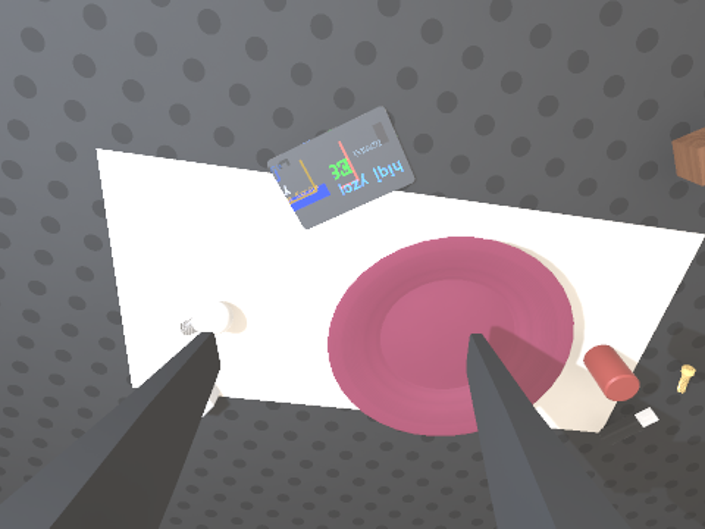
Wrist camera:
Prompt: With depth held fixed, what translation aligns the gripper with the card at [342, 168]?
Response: left: 1.3cm / up: 2.0cm

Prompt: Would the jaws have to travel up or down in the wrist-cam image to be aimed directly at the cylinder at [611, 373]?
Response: down

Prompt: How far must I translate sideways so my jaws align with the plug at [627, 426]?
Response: right: 23.6cm

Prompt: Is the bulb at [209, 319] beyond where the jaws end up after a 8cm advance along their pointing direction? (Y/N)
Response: Y

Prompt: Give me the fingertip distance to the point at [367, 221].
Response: approximately 17.0cm

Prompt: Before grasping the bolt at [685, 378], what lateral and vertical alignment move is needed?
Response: right: 27.5cm / down: 16.3cm

